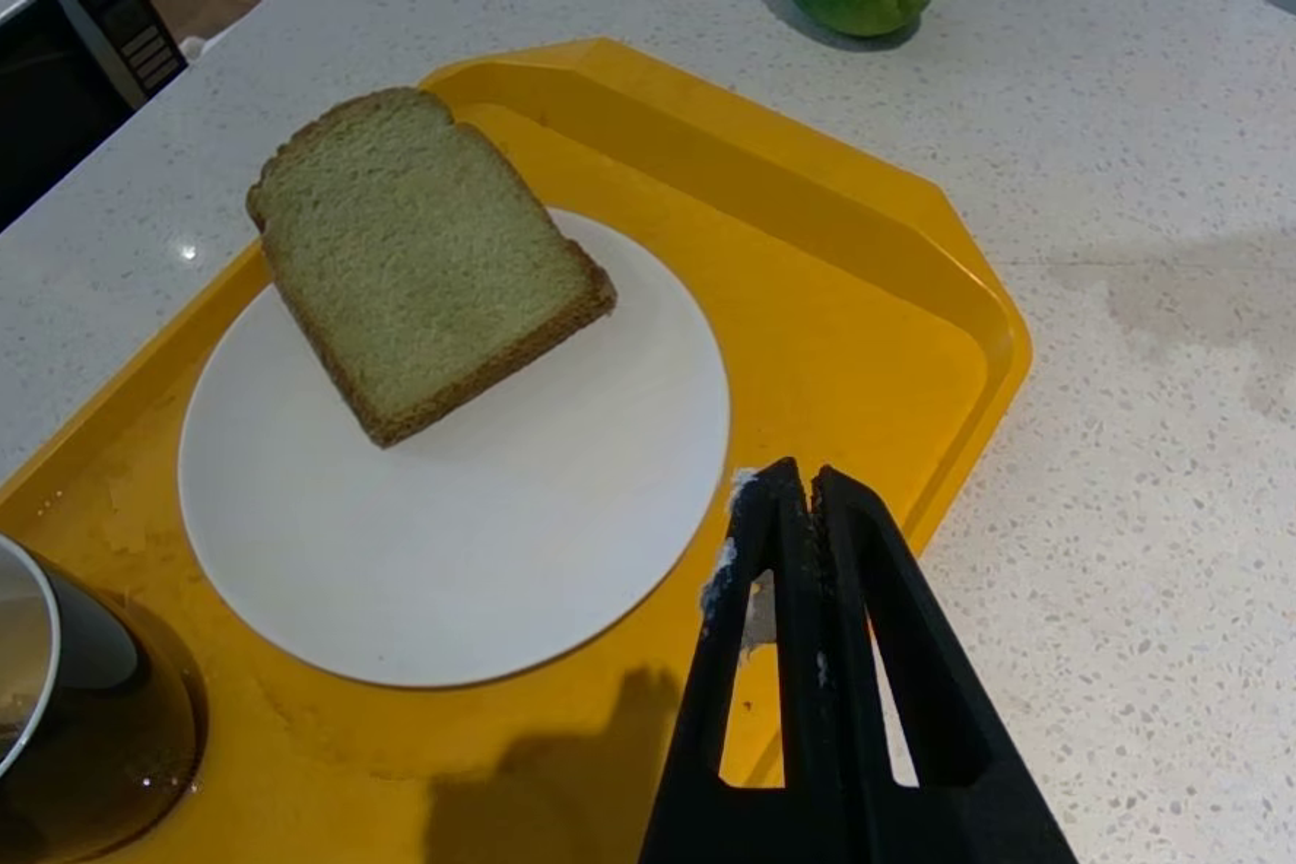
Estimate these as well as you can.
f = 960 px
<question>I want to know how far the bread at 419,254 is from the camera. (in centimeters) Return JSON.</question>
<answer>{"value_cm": 35.8}</answer>
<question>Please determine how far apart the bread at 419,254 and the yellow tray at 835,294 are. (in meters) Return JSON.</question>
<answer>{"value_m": 0.164}</answer>
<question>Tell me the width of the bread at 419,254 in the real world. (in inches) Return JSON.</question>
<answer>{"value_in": 4.0}</answer>
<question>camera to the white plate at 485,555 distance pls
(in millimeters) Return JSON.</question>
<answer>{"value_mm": 341}</answer>
